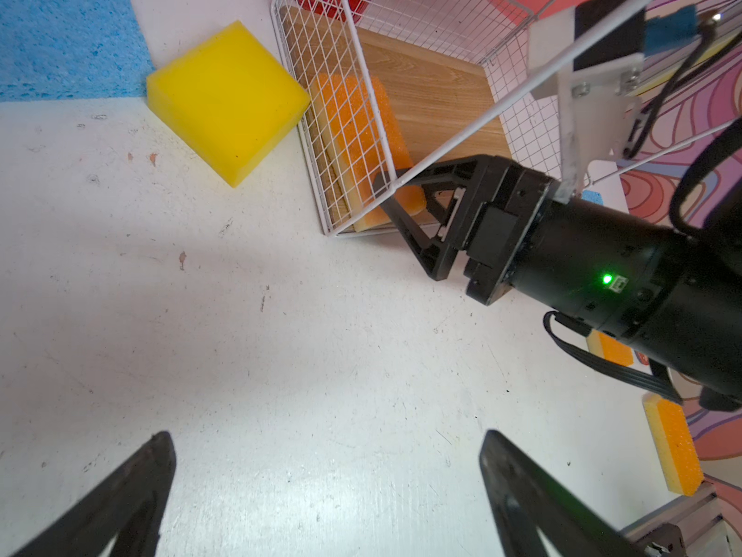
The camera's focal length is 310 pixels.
Input: Were the wrist camera rolled upside down about its lens axis, would the orange rectangular foam sponge at pixel (340, 103) show up to the left or right of the yellow sponge at pixel (226, 95)?
Output: left
Input: If this photo were printed on thin paper and held up to a light, would the yellow sponge at pixel (226, 95) look to the right or left of the orange rectangular foam sponge at pixel (340, 103) when seen from the front?
Output: left
